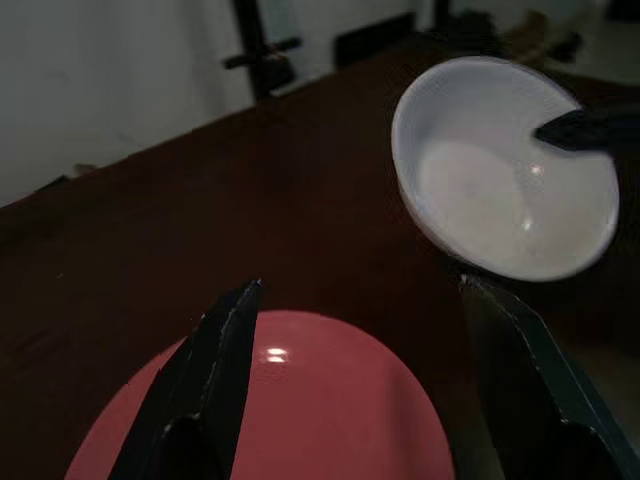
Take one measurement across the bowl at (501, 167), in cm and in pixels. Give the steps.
Physical span ≈ 15.2 cm
Edge pixels: (392, 126), (619, 212)
Span in the image = sqrt((619 - 392)^2 + (212 - 126)^2) = 243 px
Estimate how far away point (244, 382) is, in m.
0.089
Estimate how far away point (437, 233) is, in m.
0.236
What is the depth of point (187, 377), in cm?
7.1
